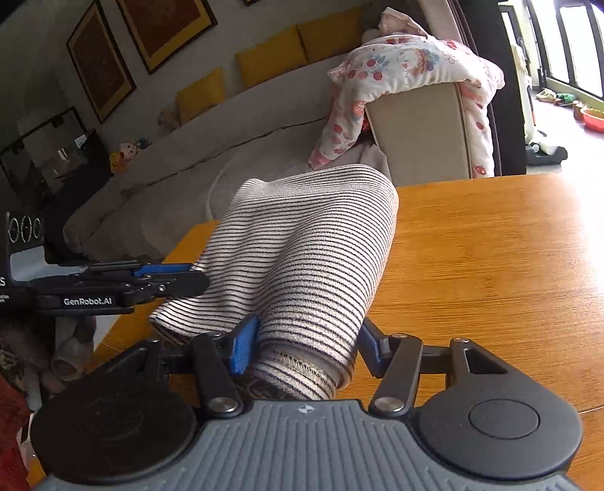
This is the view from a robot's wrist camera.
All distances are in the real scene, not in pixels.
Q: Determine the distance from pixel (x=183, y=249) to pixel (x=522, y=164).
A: That's roughly 54.8 inches.
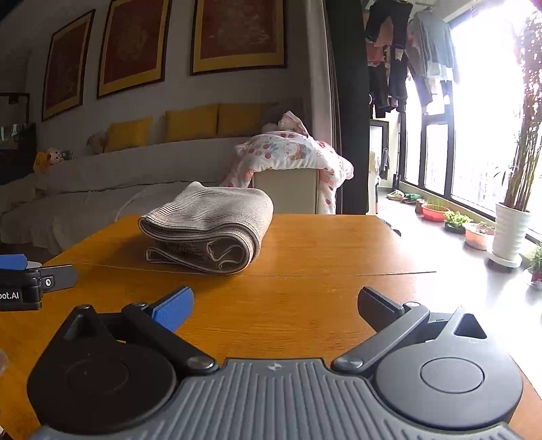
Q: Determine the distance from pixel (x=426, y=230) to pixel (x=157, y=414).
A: That's roughly 96.8 inches.
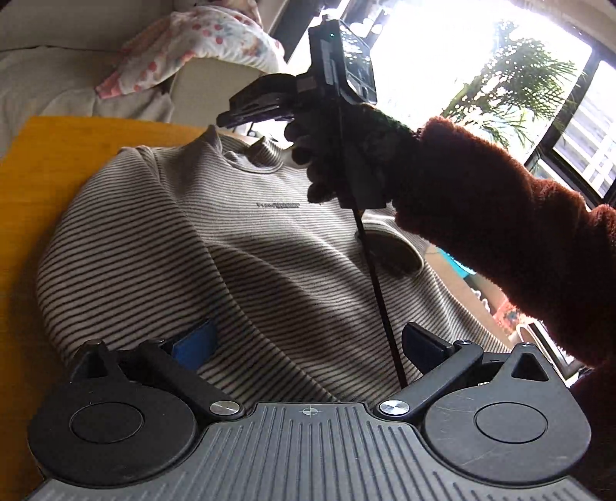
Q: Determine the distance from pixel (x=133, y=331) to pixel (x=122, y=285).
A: That's roughly 1.1 inches.
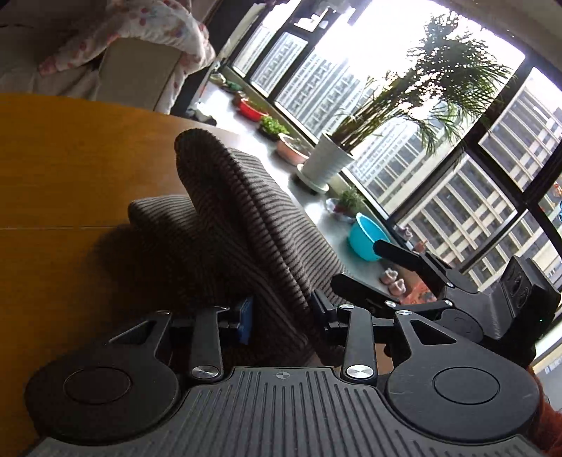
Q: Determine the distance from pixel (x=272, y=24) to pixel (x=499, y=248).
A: That's roughly 148.5 inches.
